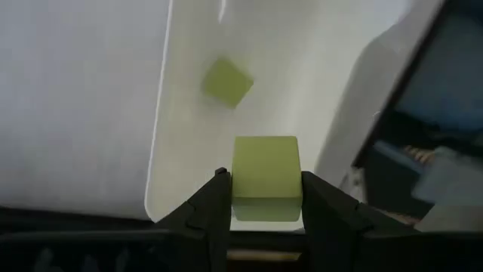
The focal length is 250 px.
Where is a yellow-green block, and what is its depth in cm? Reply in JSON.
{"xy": [266, 168], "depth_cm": 10.1}
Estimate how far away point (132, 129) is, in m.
0.230
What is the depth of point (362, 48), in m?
0.273
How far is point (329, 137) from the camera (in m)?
0.304
